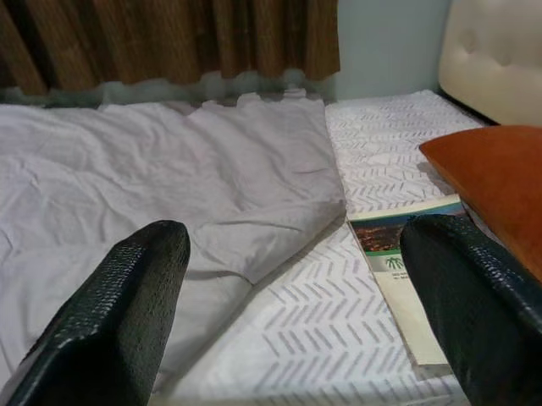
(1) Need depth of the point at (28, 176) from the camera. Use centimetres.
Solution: The point at (28, 176) sits about 78.8 centimetres away.
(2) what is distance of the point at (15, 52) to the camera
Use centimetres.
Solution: Looks like 100.0 centimetres.
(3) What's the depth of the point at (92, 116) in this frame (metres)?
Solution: Looks like 1.070 metres.
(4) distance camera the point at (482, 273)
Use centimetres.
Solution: Its depth is about 6.7 centimetres.
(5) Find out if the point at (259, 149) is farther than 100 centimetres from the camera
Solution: No
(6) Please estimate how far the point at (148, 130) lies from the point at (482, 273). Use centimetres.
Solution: It's about 100.1 centimetres.
